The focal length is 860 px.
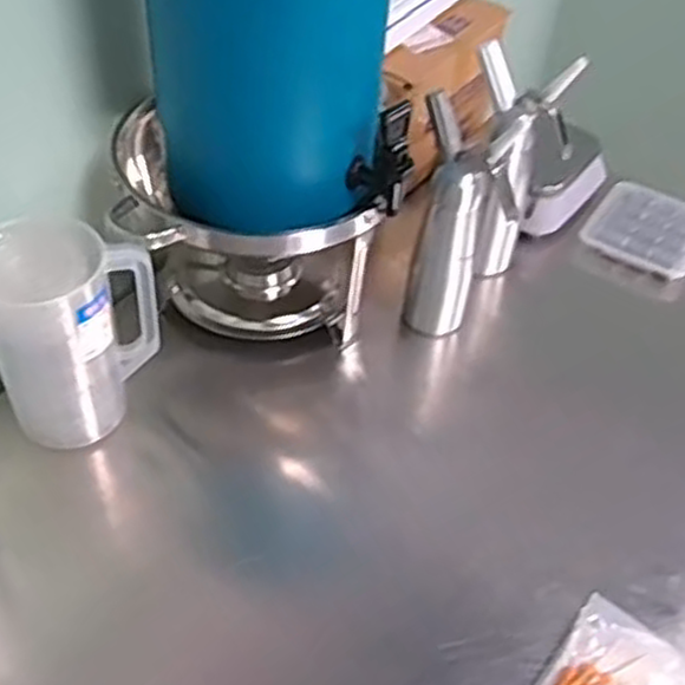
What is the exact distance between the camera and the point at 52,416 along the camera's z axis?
2.988 feet

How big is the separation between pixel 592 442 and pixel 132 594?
72.5 cm

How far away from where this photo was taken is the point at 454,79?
129.3 centimetres

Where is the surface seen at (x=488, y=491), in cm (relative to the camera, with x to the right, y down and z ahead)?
(22.0, 22.7, 131.0)

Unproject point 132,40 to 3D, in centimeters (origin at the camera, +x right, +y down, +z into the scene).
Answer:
(-24.5, -35.2, 100.7)

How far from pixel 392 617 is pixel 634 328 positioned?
0.59m

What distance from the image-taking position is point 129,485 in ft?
3.88

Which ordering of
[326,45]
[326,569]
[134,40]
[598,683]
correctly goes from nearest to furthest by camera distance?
[598,683], [326,45], [134,40], [326,569]

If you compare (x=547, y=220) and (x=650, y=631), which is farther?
(x=547, y=220)

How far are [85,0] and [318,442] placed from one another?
0.65 m

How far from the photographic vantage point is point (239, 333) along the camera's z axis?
1106 mm

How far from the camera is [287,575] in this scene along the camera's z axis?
4.507ft

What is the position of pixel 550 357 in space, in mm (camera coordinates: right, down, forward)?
(321, 24, 1346)

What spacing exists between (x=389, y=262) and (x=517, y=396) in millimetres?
278

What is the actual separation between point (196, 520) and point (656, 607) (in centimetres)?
72.5

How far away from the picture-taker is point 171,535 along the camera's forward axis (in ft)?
4.24

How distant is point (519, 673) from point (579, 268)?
0.68m

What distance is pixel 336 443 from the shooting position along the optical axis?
1260 millimetres

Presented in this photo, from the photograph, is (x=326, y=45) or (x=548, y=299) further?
(x=548, y=299)

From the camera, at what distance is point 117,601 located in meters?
1.19

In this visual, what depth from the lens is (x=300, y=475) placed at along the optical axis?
1404 mm

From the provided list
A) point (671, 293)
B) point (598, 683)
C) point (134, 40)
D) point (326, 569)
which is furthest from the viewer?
point (326, 569)

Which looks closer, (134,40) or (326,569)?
(134,40)
